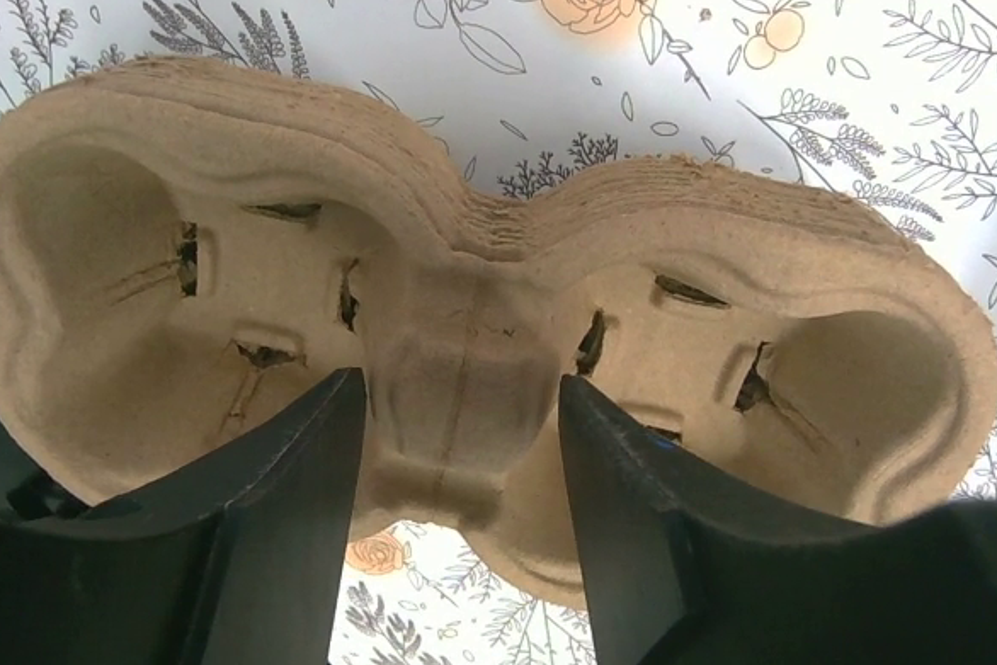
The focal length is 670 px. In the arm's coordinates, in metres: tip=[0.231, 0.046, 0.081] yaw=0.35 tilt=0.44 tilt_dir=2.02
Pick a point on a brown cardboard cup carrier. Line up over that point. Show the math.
Brown cardboard cup carrier: at (196, 235)
Spot straight below the gripper: (458, 389)
Gap right in the image: about -0.063 m
Gap up in the image: about 0.027 m
Image right, in the arm's axes = (cos(yaw), sin(yaw)) = (cos(0.35), sin(0.35)) = (0.939, 0.343)
Image up, in the arm's axes = (-sin(yaw), cos(yaw)) = (-0.343, 0.939)
Move = gap right * image right + gap up * image up = -0.063 * (0.939, 0.343) + 0.027 * (-0.343, 0.939) = (-0.068, 0.004) m
New position = tip + move = (0.231, 0.046) + (-0.068, 0.004) = (0.163, 0.050) m
Length of the move = sqrt((-0.068)^2 + 0.004^2) = 0.068 m
Lined up to begin with (within 0.02 m)? 0.068 >= 0.02, so no
